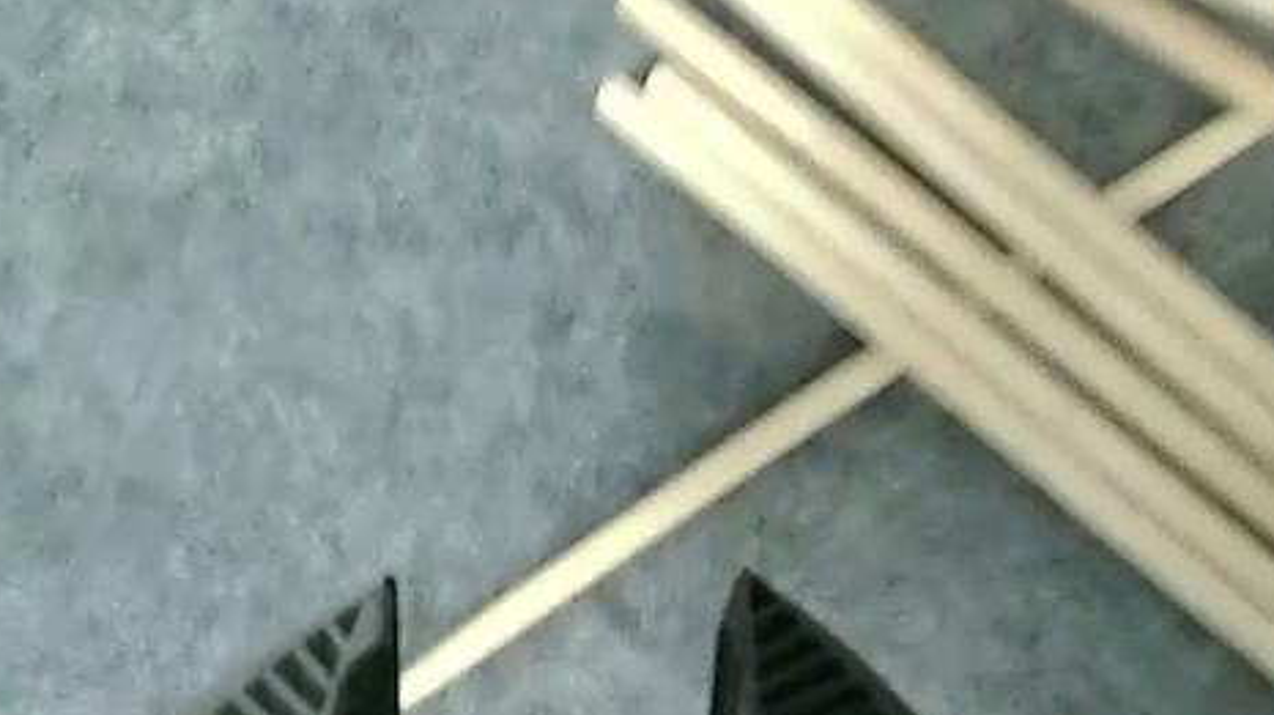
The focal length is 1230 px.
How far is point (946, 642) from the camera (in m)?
0.174
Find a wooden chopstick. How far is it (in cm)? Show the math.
Pixel: (960, 357)
Opposite edges: (991, 448), (1051, 376)
Span in pixels = sqrt((1051 - 991)^2 + (448 - 376)^2) = 94 px
Physical span: about 1.2 cm
Distance = focal length * physical span / span in pixels = 1230 * 1.2 / 94 = 15.7 cm
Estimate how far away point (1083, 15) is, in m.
0.169
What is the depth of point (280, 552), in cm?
19.4
